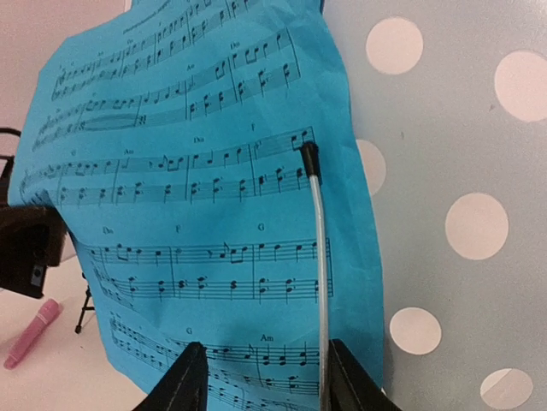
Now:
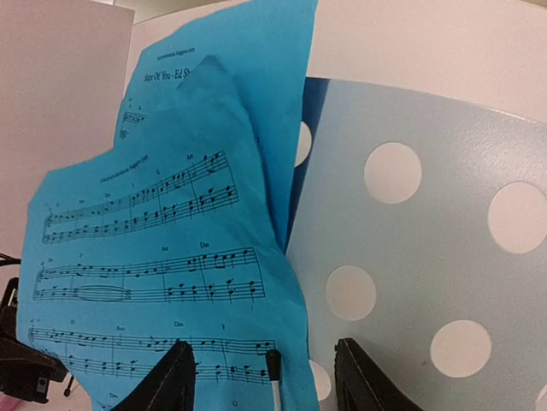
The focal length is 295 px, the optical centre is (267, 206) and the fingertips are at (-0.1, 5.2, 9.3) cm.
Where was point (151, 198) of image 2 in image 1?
[179, 26]
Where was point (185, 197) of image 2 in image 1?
[216, 10]
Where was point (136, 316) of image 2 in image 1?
[149, 139]
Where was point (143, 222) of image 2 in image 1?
[168, 51]
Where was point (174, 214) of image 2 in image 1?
[203, 29]
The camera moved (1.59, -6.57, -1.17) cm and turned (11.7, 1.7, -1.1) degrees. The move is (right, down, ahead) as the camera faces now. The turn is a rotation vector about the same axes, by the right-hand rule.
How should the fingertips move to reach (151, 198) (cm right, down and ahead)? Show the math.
Match in image 1: (179, 26)
Lens distortion: too large to triangulate
Depth ≈ 16.4 cm
Right of the camera ≈ -6.8 cm
Down from the camera ≈ -0.5 cm
Offset = (right, down, depth) - fingertips = (-6.8, -0.5, 16.4) - (-0.1, 5.2, 9.3) = (-6.7, -5.7, 7.1) cm
Between the fingers? no
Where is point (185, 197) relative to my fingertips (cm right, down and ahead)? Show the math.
Match in image 1: (216, 10)
Lens distortion: too large to triangulate
Depth ≈ 14.9 cm
Right of the camera ≈ -4.3 cm
Down from the camera ≈ -0.5 cm
Offset = (right, down, depth) - fingertips = (-4.3, -0.5, 14.9) - (-0.1, 5.2, 9.3) = (-4.2, -5.7, 5.6) cm
Between the fingers? no
